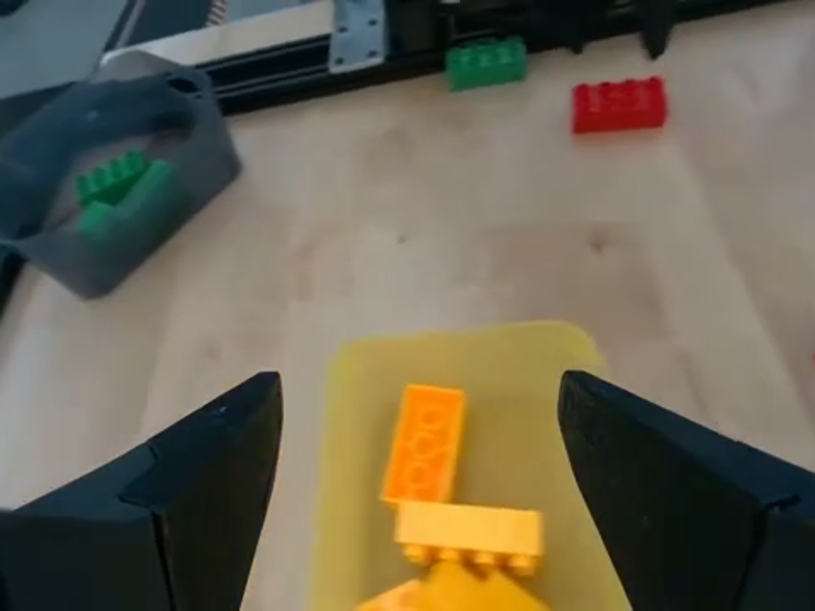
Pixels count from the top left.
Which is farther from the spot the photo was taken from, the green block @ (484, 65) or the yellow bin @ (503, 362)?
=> green block
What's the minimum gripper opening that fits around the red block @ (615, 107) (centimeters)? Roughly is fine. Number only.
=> 3
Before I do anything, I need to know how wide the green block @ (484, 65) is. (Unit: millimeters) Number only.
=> 37
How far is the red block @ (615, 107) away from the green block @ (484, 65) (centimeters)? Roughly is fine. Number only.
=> 12
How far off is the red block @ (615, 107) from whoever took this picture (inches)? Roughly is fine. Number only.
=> 15
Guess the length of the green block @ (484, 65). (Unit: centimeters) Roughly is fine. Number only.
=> 6
